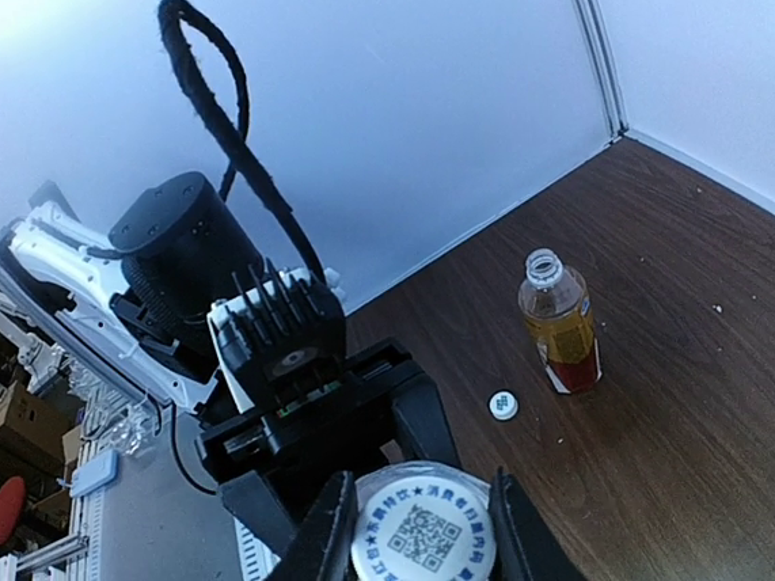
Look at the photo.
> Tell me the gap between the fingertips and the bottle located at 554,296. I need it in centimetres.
about 31.5 cm
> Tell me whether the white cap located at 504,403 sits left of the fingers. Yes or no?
no
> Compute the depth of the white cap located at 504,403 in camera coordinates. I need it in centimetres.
about 48.9 cm
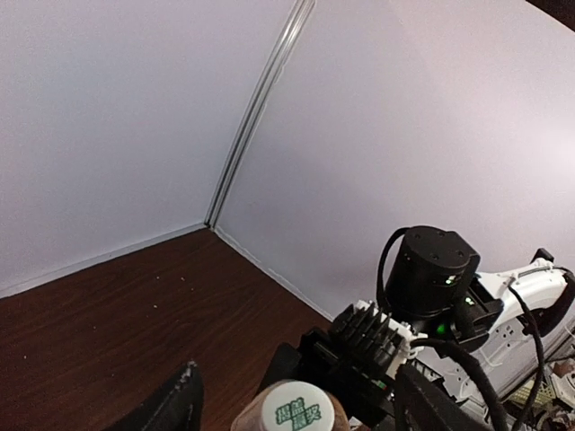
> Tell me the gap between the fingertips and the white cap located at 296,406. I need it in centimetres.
about 1.7 cm
